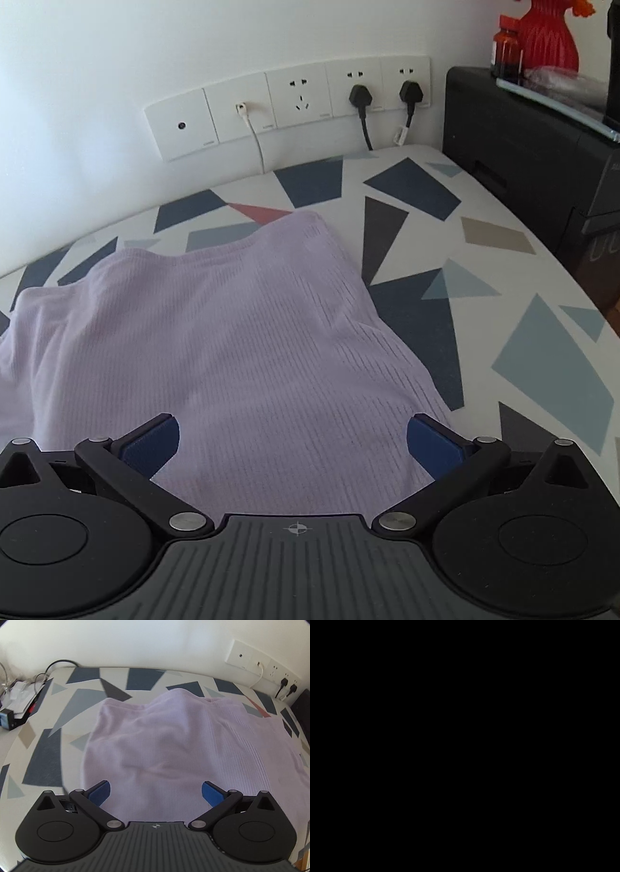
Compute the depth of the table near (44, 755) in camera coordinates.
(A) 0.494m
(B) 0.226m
B
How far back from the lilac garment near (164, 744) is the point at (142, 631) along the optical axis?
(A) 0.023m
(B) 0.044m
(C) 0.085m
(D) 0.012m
C
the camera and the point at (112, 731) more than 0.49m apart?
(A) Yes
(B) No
B
